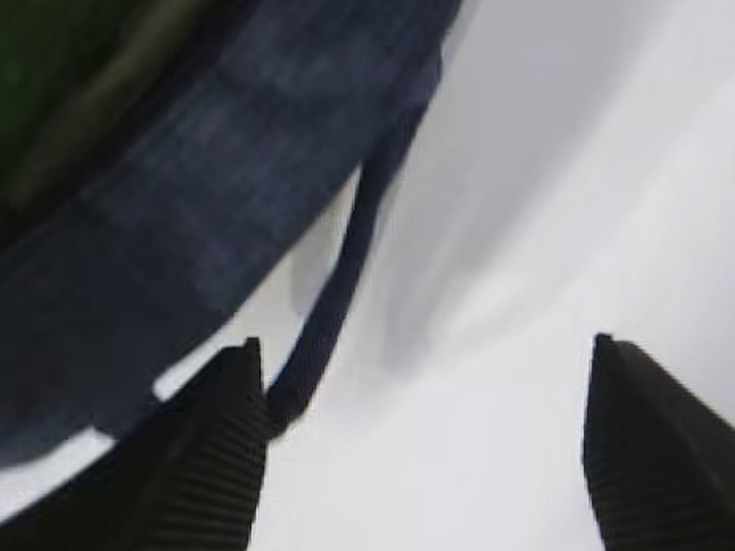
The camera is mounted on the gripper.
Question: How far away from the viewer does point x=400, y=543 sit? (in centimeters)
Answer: 29.8 centimeters

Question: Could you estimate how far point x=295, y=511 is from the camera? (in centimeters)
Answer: 30.2 centimeters

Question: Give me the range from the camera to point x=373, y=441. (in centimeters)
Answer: 29.6 centimeters

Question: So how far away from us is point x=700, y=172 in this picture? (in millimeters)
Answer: 273 millimeters

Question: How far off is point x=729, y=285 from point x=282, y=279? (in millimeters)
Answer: 163 millimeters

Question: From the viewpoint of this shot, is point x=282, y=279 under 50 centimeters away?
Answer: yes

